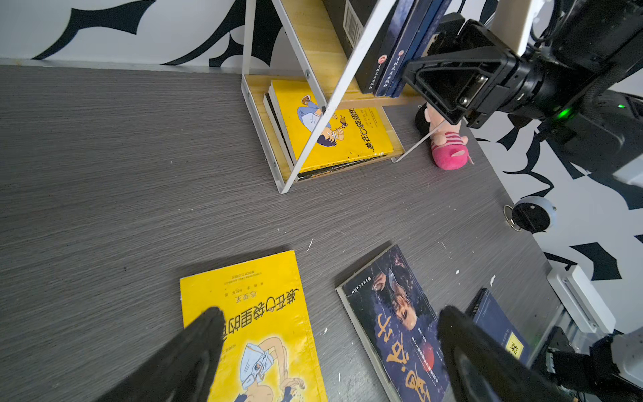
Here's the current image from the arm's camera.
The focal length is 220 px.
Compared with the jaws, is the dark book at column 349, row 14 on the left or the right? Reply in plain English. Relative to my fingers, the dark book at column 349, row 14 is on my right.
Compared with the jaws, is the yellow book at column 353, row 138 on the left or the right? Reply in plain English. Relative to my fingers, the yellow book at column 353, row 138 is on my right.
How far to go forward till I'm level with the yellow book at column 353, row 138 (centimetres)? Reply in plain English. Along the gripper's pointing direction, the yellow book at column 353, row 138 lies ahead of the fingertips by 34.1 cm.
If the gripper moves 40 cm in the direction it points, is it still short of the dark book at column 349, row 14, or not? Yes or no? No.
